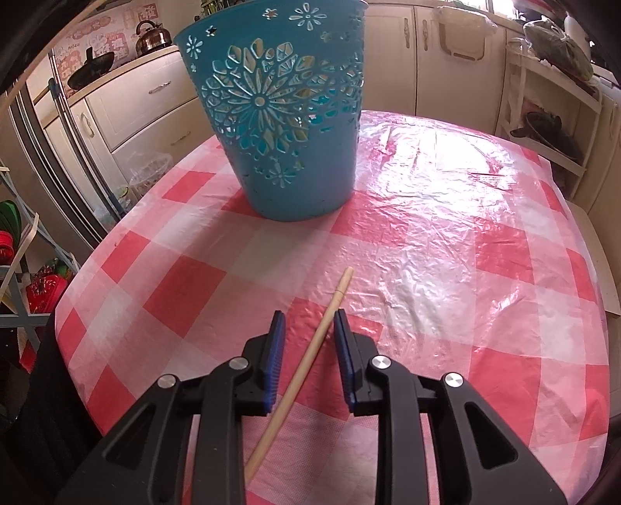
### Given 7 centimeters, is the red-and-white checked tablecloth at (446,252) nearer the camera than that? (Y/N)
N

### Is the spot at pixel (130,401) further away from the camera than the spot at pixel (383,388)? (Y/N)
Y

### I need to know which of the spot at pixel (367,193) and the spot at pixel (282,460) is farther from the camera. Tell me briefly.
I think the spot at pixel (367,193).

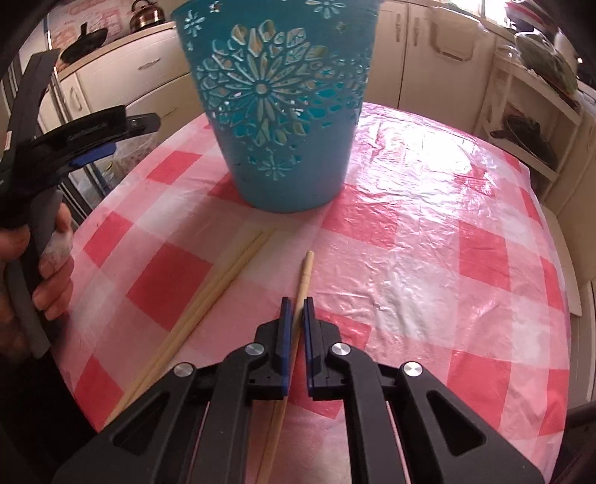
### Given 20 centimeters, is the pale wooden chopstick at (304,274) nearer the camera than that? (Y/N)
Y

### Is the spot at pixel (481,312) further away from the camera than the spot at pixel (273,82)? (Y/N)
Y

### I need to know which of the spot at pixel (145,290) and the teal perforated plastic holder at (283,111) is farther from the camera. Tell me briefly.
I think the spot at pixel (145,290).

